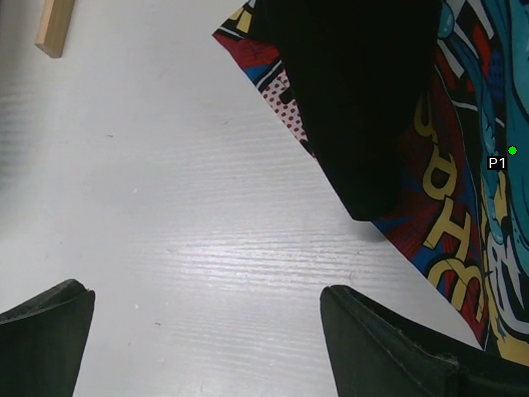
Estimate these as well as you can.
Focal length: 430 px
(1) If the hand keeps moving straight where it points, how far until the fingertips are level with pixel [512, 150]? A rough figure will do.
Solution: About 20 mm.
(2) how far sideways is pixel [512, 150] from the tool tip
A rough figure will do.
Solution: My estimate is 92 mm to the right.
